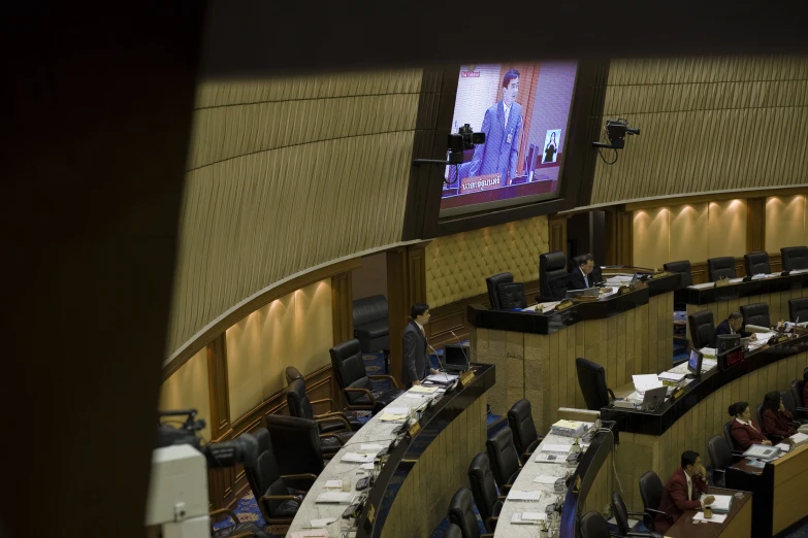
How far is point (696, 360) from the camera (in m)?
8.398
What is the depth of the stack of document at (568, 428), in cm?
734.0
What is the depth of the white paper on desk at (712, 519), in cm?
642.2
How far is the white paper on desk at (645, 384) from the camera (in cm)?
807.0
